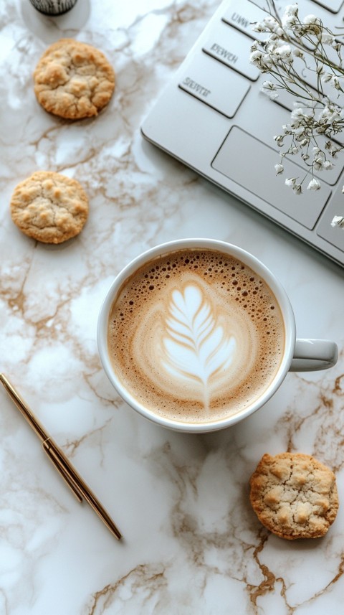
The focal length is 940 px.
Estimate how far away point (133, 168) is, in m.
0.567
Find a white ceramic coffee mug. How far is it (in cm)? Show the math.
Pixel: (289, 357)
Edges: (99, 318), (336, 357)
Span in pixels = √((336 − 99)² + (357 − 318)²) = 240 px
True span ≈ 12.9 cm
Depth = focal length × true span ÷ span in pixels = 940 × 12.9 ÷ 240 = 50.5 cm
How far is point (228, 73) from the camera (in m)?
0.553
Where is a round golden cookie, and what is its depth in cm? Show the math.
Pixel: (294, 495)
Edges: (258, 463), (329, 526)
Span in pixels = √((329 − 258)² + (526 − 463)²) = 95 px
True span ≈ 5.4 cm
Depth = focal length × true span ÷ span in pixels = 940 × 5.4 ÷ 95 = 53.4 cm
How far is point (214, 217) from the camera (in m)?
0.563
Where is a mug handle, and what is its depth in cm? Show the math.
Pixel: (314, 355)
Edges: (292, 360), (337, 349)
Span in pixels = √((337 − 292)² + (360 − 349)²) = 46 px
True span ≈ 2.5 cm
Depth = focal length × true span ÷ span in pixels = 940 × 2.5 ÷ 46 = 51.1 cm
